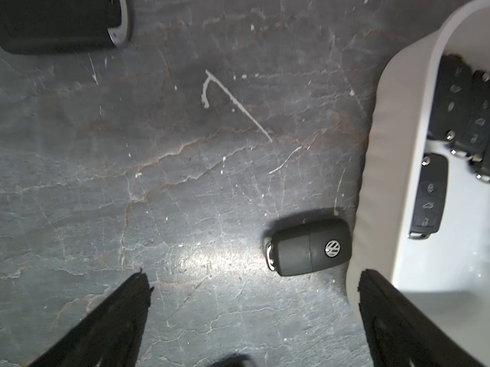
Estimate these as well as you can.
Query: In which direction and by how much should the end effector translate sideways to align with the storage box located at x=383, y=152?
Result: right 9.1 cm
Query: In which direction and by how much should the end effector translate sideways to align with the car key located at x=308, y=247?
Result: right 4.1 cm
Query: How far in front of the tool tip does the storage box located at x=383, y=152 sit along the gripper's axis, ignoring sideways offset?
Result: roughly 9.2 cm
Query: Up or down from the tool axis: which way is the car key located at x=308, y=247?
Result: down
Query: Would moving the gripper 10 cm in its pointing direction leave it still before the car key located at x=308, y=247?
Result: no
